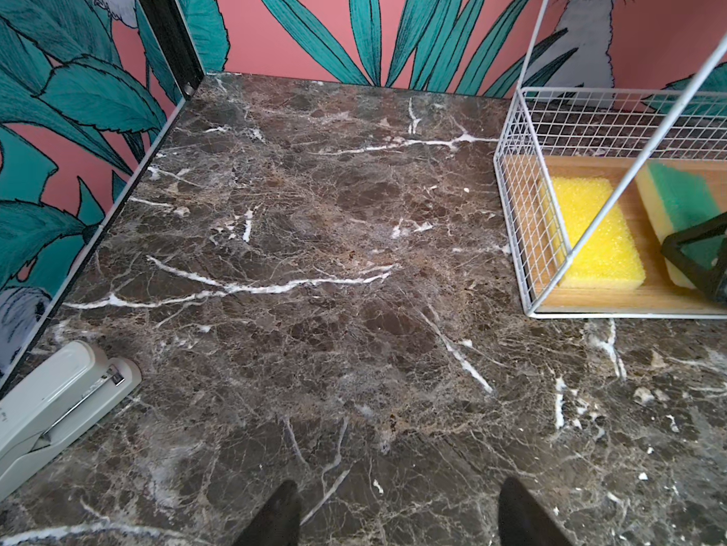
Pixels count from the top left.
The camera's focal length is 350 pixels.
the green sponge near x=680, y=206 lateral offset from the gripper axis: right by 28.0 cm
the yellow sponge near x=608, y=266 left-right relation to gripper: right
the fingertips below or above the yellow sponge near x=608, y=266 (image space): below
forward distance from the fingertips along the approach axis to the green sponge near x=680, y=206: 27.4 cm
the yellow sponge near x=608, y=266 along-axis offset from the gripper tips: 21.8 cm
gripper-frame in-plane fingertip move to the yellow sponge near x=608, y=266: right by 18.8 cm, down by 2.5 cm
